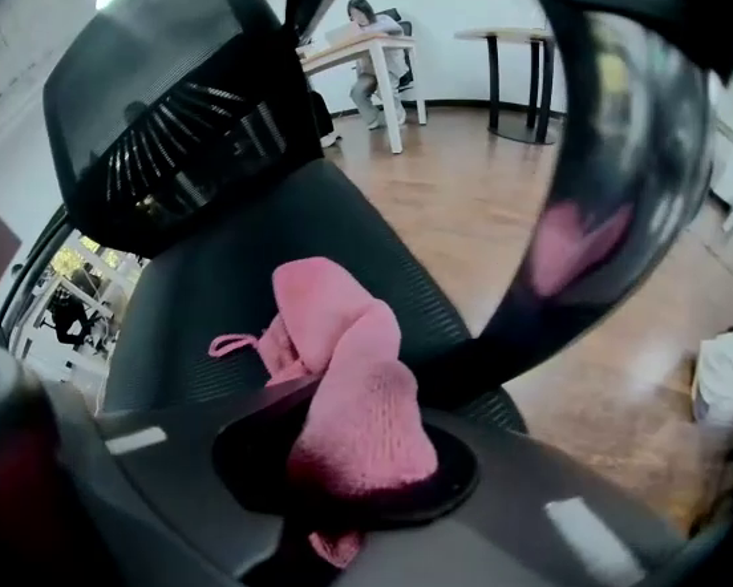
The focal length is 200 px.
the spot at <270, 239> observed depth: 20.4 cm.
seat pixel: <243, 291>
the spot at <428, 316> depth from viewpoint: 13.0 cm.
